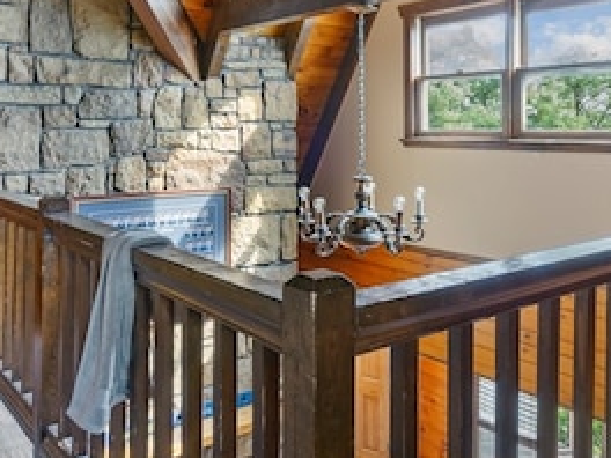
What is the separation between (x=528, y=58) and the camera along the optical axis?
4.43 metres

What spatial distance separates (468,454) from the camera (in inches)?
58.5

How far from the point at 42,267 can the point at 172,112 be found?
257 centimetres

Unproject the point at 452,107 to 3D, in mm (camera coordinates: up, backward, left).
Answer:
(980, -5155, -1182)

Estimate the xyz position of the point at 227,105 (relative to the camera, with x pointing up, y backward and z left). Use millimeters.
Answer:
(954, -5026, 569)

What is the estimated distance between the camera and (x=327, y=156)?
6.53 m

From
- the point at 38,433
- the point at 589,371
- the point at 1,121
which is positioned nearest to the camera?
the point at 589,371

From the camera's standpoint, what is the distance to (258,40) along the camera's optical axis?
5.13 meters

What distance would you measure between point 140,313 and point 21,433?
1.35m

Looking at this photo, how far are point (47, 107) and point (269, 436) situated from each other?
3.37 m

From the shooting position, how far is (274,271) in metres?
5.42

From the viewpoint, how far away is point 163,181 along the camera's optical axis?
4786 millimetres

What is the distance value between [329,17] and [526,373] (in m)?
3.09

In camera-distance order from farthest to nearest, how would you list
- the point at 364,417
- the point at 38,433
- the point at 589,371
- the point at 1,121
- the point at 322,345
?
1. the point at 364,417
2. the point at 1,121
3. the point at 38,433
4. the point at 589,371
5. the point at 322,345

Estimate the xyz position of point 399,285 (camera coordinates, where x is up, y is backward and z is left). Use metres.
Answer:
(-0.10, -1.34, -0.19)

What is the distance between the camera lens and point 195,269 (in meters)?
1.52

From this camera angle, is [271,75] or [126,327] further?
[271,75]

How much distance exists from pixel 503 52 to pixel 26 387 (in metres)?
3.60

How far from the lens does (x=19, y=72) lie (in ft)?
13.1

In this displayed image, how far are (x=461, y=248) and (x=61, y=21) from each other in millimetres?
3225

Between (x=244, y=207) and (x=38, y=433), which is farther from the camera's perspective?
(x=244, y=207)

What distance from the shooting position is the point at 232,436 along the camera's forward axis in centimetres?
151

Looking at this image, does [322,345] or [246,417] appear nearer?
[322,345]
